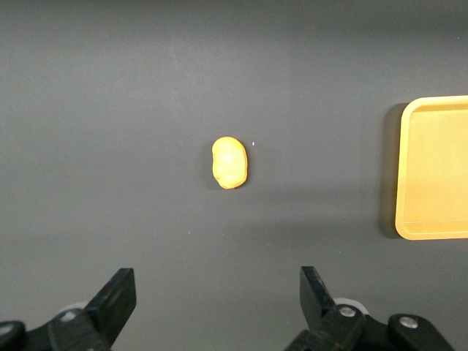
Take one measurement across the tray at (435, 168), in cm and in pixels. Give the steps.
Physical span ≈ 26.3 cm
Edges: (431, 97), (431, 239)
Span in pixels = 239 − 97 = 142 px
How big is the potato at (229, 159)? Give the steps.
Physical span ≈ 9.4 cm
Edges: (229, 136), (231, 188)
Span in pixels = √((231 − 229)² + (188 − 136)²) = 52 px
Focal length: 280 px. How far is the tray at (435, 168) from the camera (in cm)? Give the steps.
Distance from the camera = focal length × physical span / span in pixels = 280 × 26.3 / 142 = 51.9 cm
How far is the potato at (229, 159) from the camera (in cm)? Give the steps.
Distance from the camera = focal length × physical span / span in pixels = 280 × 9.4 / 52 = 50.6 cm
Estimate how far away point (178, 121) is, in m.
0.533
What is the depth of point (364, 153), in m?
0.536
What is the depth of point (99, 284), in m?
0.599
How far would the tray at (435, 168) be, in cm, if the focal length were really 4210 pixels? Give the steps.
Distance from the camera = focal length × physical span / span in pixels = 4210 × 26.3 / 142 = 779.7 cm
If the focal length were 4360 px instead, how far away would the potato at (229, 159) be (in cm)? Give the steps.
Distance from the camera = focal length × physical span / span in pixels = 4360 × 9.4 / 52 = 788.2 cm
